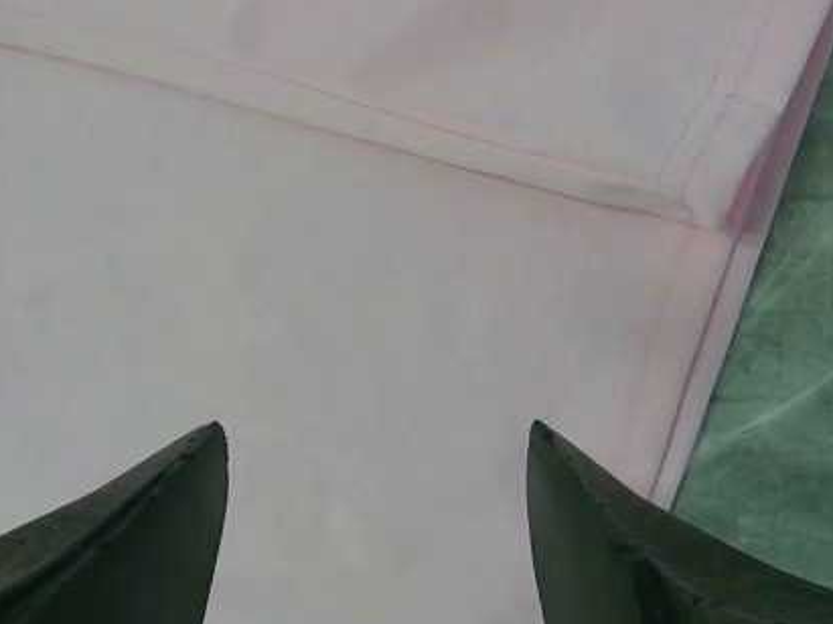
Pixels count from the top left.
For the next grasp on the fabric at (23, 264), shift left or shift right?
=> Left
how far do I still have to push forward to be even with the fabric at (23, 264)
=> 13.4 cm
